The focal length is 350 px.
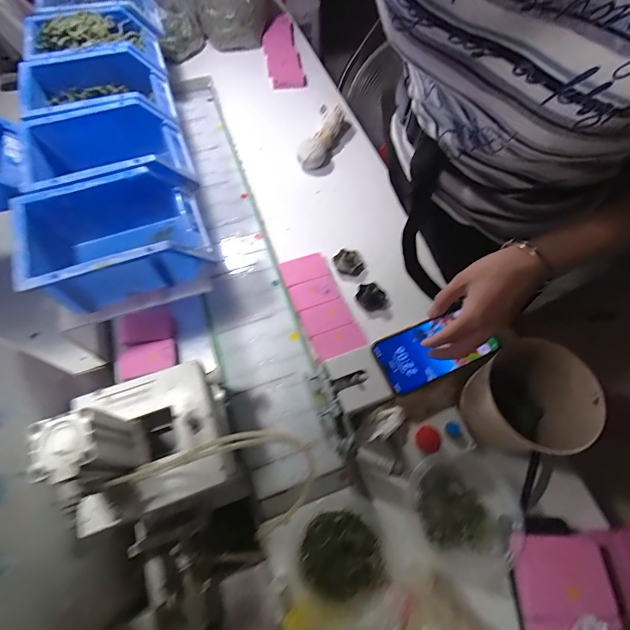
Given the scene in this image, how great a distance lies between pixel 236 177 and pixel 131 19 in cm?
28.4

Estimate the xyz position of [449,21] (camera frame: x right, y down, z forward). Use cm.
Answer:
(6.6, -14.5, 17.1)

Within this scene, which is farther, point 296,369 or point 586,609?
point 296,369

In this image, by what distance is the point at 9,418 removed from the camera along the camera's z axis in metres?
0.29

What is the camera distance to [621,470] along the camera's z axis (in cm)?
54.8

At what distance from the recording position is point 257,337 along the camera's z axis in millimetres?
502

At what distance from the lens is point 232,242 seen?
1.883 feet

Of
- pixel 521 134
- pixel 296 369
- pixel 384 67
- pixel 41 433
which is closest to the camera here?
pixel 521 134

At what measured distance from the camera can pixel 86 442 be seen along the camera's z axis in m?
0.27

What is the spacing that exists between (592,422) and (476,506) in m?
0.15

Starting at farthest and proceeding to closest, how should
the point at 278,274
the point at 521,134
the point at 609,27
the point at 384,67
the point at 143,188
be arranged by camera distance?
the point at 384,67
the point at 278,274
the point at 143,188
the point at 521,134
the point at 609,27

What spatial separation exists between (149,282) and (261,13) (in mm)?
791

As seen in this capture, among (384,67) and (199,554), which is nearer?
(199,554)

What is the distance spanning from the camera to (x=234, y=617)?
0.34 metres

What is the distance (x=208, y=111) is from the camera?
71.8cm

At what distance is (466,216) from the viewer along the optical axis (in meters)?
0.37

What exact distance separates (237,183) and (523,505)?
2.107ft

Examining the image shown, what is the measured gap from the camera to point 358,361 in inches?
17.58

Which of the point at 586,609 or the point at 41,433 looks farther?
the point at 586,609

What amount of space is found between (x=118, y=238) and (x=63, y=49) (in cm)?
29.5

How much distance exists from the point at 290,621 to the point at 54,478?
28.7cm

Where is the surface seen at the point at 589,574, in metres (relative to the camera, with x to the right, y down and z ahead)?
(0.261, 0.247, 0.330)

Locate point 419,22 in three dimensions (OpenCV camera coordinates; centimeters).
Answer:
(5.4, -15.2, 18.0)
